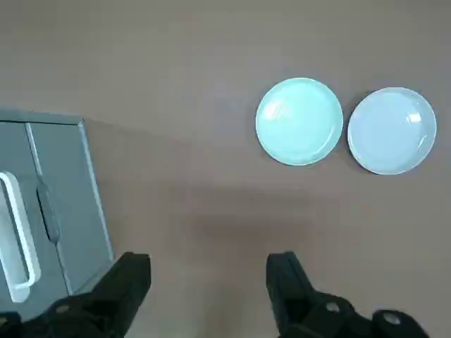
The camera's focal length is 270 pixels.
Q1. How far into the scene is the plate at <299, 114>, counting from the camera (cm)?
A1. 58.9 cm

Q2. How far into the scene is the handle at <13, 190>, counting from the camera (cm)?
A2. 36.9 cm

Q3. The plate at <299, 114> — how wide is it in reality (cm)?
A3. 18.4 cm

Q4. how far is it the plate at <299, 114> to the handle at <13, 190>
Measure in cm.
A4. 52.2 cm

